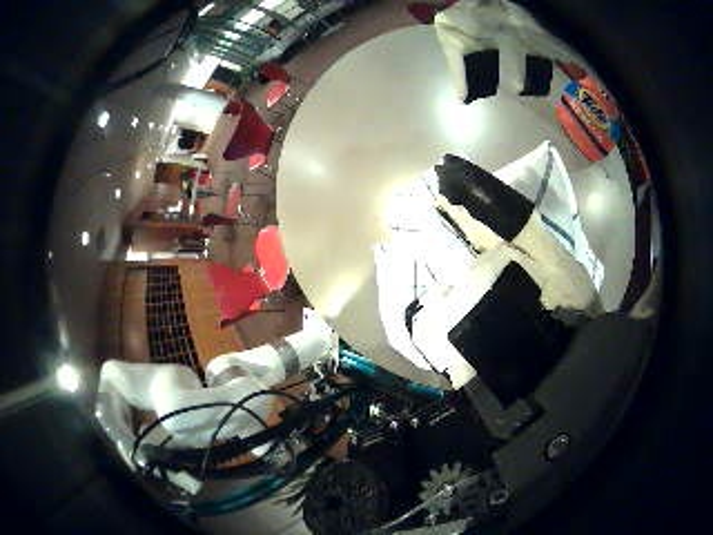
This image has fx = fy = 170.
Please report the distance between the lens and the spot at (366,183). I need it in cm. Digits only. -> 31
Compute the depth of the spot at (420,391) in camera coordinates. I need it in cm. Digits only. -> 33
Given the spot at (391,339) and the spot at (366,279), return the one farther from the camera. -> spot at (366,279)
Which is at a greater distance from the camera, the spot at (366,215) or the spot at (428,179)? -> spot at (366,215)
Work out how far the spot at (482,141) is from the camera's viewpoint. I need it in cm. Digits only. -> 19
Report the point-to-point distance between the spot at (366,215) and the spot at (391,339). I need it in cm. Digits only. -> 23
